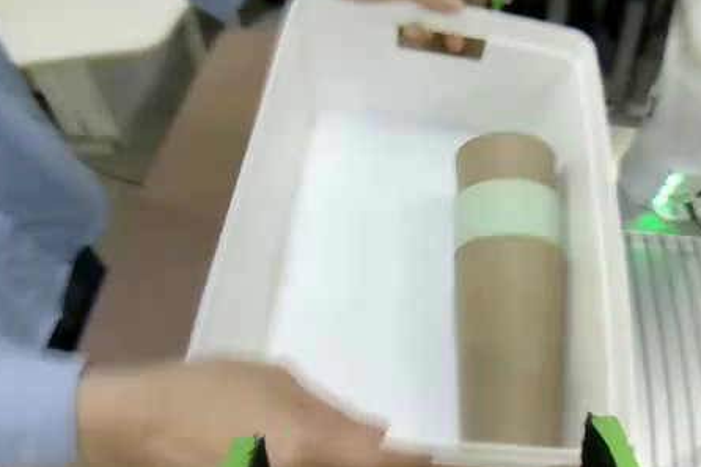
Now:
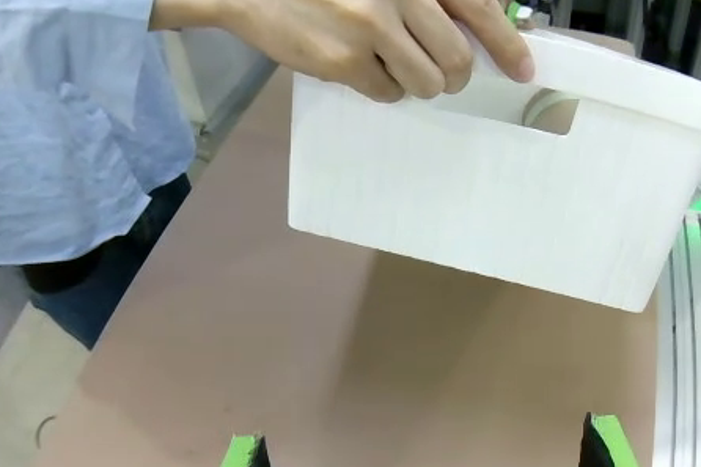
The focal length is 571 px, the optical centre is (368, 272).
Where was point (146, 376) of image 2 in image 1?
out of view
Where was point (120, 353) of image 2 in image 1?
out of view
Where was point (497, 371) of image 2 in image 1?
out of view
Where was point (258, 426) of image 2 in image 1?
out of view
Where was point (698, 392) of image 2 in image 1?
[655, 437]
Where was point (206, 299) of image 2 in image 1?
hidden
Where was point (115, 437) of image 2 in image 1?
out of view
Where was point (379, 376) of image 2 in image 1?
out of view
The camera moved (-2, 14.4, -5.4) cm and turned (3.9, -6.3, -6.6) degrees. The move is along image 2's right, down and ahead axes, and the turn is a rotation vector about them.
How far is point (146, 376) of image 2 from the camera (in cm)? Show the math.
Same point in image 1: out of view, so can't triangulate
Depth by eye ~ 56.7 cm
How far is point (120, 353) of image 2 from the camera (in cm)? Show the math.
Same point in image 1: out of view, so can't triangulate
Depth by eye ~ 58.7 cm
